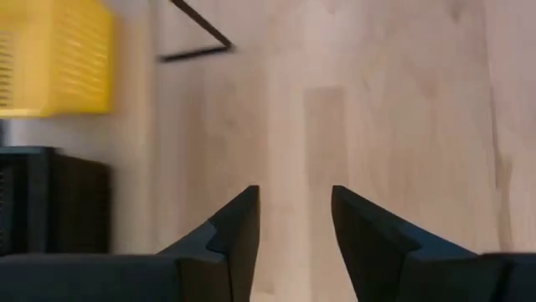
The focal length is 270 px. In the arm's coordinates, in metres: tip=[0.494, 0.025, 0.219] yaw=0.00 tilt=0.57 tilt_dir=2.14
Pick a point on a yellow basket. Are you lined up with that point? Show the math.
Yellow basket: at (56, 32)
Where the gripper would land: (342, 191)
Gap right in the picture ≈ -0.293 m
Gap up in the picture ≈ 0.180 m
Picture right, in the arm's axes = (cos(yaw), sin(yaw)) = (cos(0.00), sin(0.00)) = (1.000, 0.000)
Picture up, in the arm's axes = (-sin(yaw), cos(yaw)) = (0.000, 1.000)
Move = gap right × picture right + gap up × picture up = -0.293 × (1.000, 0.000) + 0.180 × (0.000, 1.000) = (-0.293, 0.180) m
Target = tip + move = (0.494, 0.025) + (-0.293, 0.180) = (0.201, 0.205) m
Distance to move = √((-0.293)² + 0.180²) = 0.344 m
Lined up (within 0.02 m)? 0.344 ≥ 0.02, so no
